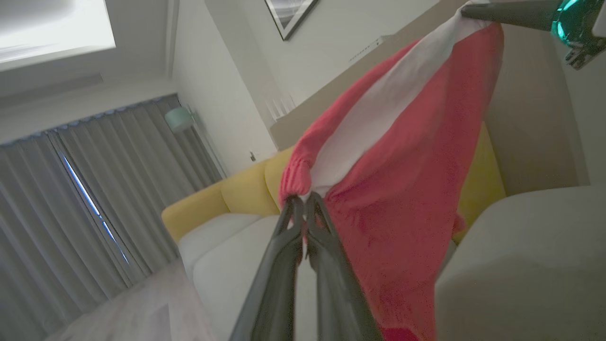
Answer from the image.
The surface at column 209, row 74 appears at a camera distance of 2.1 m.
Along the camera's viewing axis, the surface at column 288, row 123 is 1.6 m out.
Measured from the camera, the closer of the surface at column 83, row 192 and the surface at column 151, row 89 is the surface at column 83, row 192.
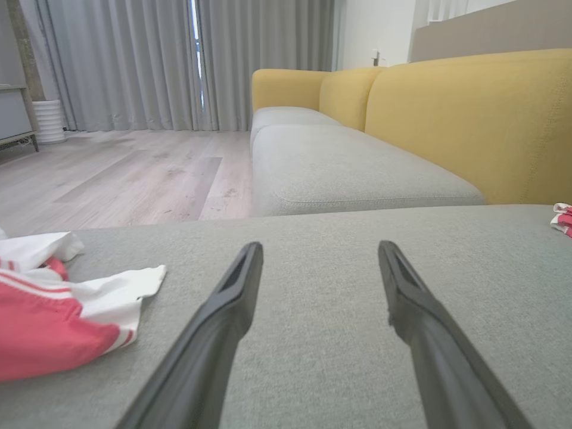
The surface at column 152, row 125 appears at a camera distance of 3.5 m.
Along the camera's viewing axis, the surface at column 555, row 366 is 0.2 m out.
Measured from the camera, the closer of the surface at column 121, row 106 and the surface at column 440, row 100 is the surface at column 440, row 100.
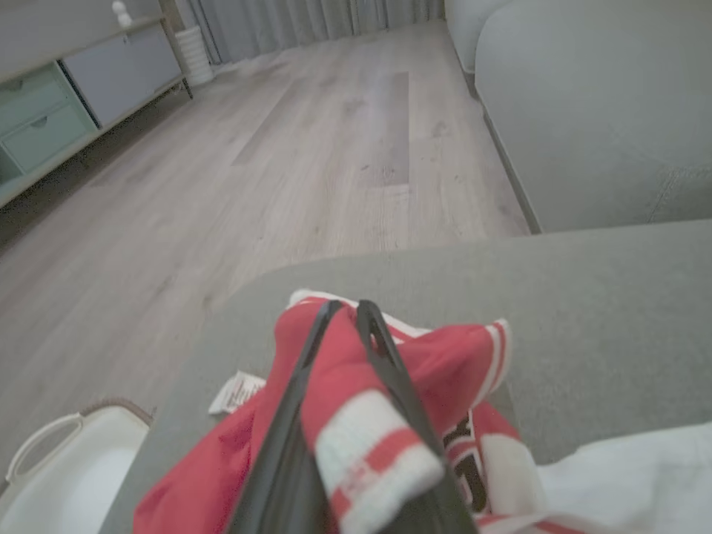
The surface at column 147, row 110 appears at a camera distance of 2.5 m.
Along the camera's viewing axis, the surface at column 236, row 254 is 1.0 m out.
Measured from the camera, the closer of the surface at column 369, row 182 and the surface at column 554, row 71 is the surface at column 554, row 71.
